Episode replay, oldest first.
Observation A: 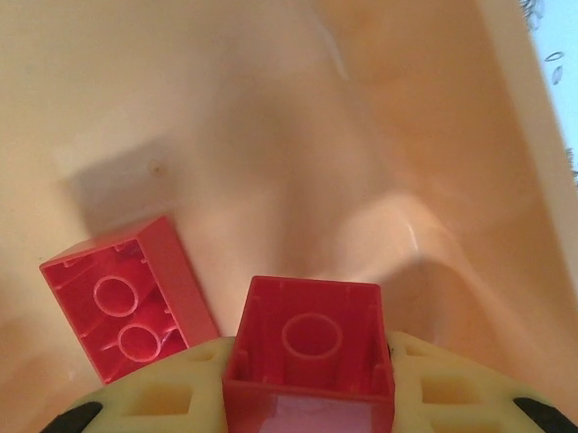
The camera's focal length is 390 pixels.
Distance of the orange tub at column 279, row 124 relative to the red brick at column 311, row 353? 6.7 centimetres
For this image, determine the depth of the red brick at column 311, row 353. 8.8 centimetres
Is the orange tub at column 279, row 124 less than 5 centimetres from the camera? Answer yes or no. no
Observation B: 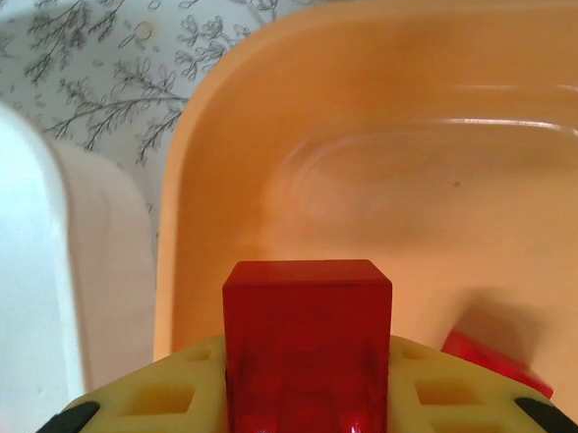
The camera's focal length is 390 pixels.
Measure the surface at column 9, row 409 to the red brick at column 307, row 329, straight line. 20.4 centimetres
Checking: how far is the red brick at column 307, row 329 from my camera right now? 6.9 centimetres
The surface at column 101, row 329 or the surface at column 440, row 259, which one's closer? the surface at column 101, row 329
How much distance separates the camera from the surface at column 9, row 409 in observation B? 19.4 centimetres
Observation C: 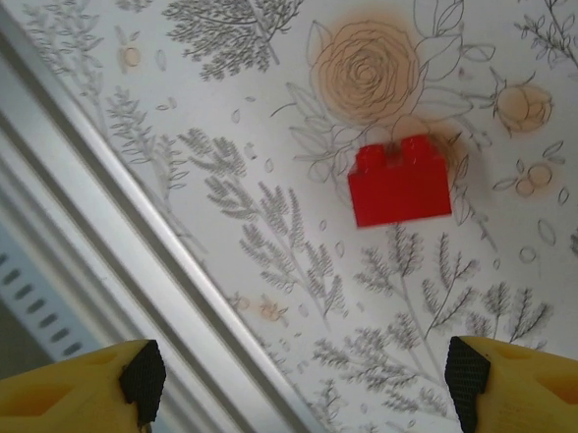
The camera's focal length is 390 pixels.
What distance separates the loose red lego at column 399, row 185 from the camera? 12.3 centimetres
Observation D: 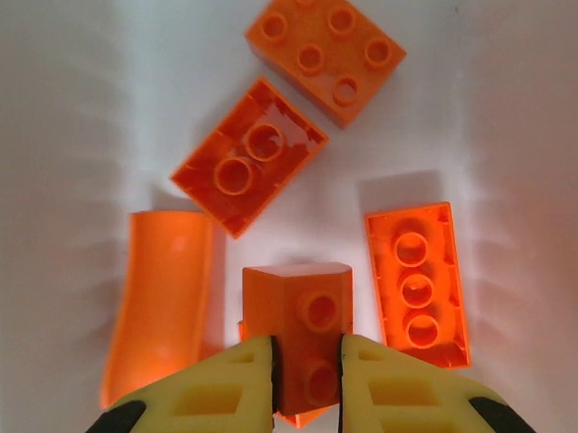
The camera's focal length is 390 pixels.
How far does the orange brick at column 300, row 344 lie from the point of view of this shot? 8.5 centimetres
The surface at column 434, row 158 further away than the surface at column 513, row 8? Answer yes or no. yes
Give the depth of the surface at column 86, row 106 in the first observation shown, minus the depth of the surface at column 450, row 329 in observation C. -4.9 centimetres
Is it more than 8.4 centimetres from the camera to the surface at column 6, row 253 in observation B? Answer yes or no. yes
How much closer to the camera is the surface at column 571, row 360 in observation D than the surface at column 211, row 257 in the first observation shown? 3.5 centimetres
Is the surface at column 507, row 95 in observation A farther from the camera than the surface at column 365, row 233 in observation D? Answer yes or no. no
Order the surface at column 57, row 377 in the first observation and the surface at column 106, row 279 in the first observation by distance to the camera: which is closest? the surface at column 106, row 279 in the first observation
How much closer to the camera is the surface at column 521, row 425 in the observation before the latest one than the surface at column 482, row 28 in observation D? 6.4 centimetres
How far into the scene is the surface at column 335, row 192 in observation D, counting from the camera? 15.3 centimetres
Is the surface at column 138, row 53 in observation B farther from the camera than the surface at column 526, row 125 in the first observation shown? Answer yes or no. yes
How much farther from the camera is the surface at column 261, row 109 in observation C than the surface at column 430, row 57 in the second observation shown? 4.6 centimetres
